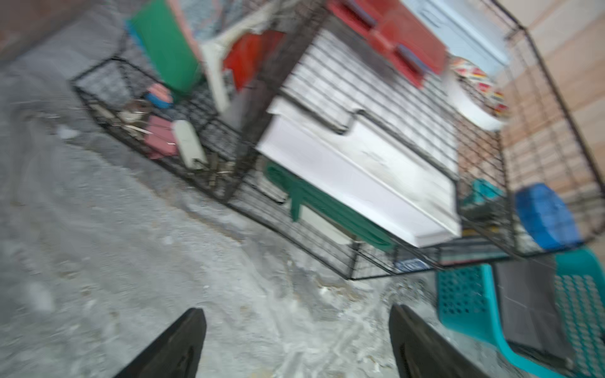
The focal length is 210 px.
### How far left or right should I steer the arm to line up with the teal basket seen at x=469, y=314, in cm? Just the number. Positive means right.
+24.4

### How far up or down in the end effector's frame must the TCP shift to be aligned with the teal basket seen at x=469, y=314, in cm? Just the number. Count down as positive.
+19.3

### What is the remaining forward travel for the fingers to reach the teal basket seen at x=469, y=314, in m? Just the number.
0.132

